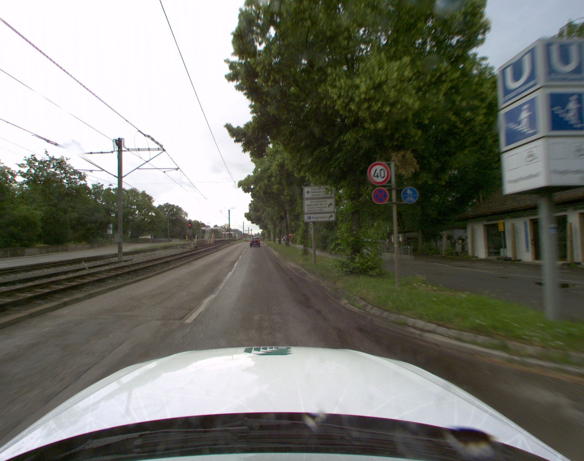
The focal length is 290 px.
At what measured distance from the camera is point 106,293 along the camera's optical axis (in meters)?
7.62

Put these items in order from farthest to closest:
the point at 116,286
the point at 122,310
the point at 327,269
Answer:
1. the point at 327,269
2. the point at 116,286
3. the point at 122,310

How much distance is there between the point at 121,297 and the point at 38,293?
119 inches

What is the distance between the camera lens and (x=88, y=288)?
8152mm

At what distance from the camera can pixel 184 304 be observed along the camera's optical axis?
6651 mm

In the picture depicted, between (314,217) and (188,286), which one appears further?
(314,217)

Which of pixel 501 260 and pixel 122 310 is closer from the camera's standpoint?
pixel 122 310

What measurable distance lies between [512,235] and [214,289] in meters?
18.5

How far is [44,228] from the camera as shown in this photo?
35.5 m

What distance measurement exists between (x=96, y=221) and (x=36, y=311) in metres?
52.6

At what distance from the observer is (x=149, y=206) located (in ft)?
243

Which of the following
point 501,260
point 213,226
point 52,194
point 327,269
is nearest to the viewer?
point 327,269

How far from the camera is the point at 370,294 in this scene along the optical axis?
666cm

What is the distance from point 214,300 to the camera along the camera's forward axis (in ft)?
23.5

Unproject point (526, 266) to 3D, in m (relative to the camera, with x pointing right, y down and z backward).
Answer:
(11.18, 1.75, -15.10)

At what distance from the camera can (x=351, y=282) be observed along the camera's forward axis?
8.05 metres

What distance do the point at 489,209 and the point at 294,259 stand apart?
13.1 meters

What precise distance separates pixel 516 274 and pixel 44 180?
61816 mm

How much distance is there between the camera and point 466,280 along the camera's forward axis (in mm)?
9965

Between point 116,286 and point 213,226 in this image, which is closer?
point 116,286

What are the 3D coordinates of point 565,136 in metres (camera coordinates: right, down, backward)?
(3.92, -1.34, -4.63)

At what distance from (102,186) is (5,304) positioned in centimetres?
7166

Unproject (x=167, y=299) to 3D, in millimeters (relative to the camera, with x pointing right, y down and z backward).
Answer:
(-3301, 1803, -7218)
